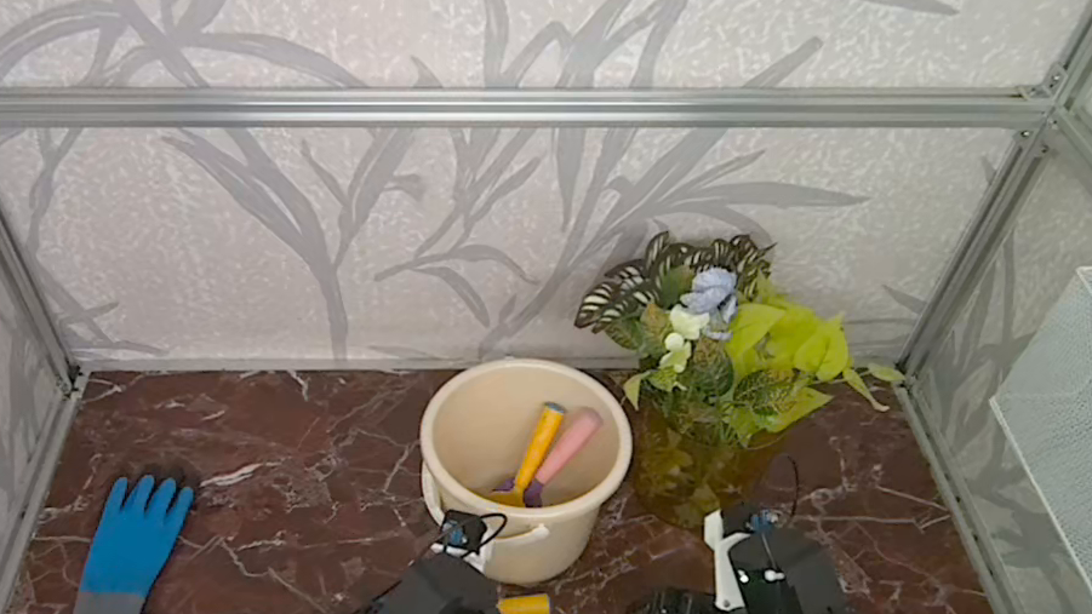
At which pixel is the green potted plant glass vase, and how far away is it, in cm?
(725, 362), 93.8 cm
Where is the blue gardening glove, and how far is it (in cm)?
(133, 535), 104.5 cm
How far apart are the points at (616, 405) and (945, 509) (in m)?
0.473
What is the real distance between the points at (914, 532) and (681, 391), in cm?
37.1
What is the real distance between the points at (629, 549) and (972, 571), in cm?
41.0
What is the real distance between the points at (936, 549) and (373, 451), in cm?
68.8
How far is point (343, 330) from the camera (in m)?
1.237
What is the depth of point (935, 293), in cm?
117.4
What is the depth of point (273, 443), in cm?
115.0
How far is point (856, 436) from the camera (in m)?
1.160
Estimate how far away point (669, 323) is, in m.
0.936
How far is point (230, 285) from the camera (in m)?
1.175
